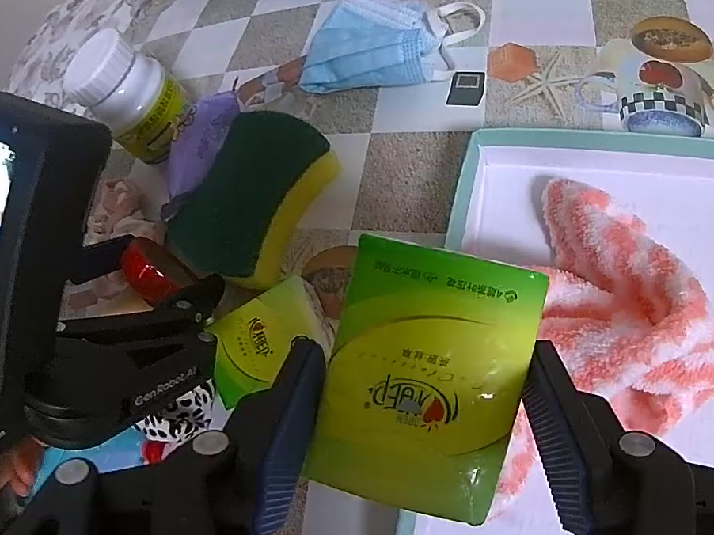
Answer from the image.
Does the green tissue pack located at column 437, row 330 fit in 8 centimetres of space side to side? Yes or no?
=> yes
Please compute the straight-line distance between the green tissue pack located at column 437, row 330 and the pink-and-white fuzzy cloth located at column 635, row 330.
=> 8.6 centimetres
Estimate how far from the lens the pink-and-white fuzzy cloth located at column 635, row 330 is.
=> 15.4 centimetres
